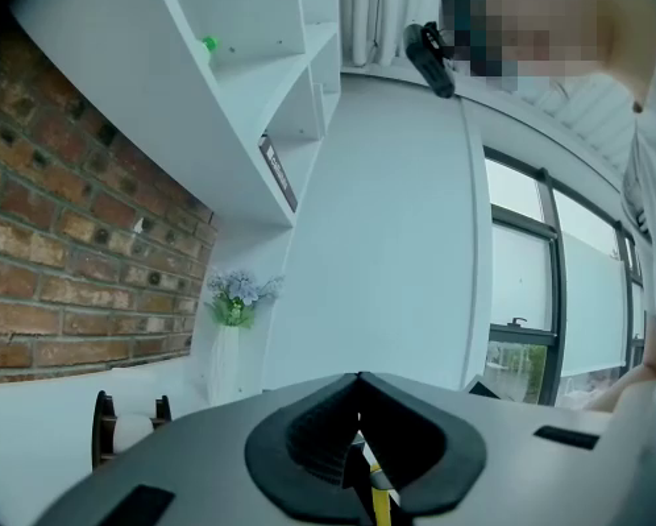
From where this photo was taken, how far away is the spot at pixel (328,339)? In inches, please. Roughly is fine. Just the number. 30
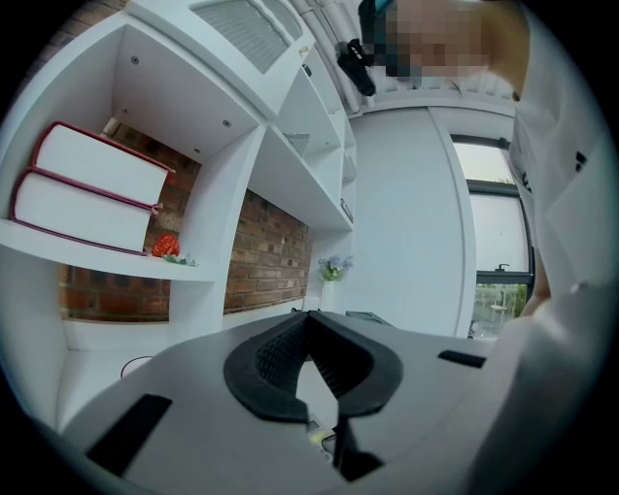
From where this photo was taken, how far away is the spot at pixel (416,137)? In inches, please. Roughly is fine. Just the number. 37
